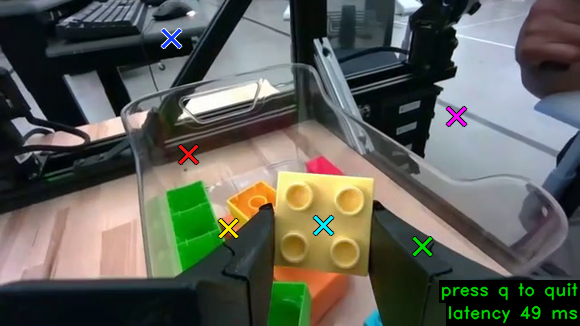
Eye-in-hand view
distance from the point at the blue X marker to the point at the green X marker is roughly 76.2 centimeters
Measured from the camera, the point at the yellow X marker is 21.1 centimeters away.
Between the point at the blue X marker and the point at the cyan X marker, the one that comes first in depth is the point at the cyan X marker.
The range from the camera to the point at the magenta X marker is 199.8 centimeters.
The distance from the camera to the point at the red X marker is 35.5 centimeters.
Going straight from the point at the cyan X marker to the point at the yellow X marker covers 12.8 centimeters.
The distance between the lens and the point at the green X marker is 7.2 centimeters.
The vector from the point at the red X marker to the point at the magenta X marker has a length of 208.8 centimeters.
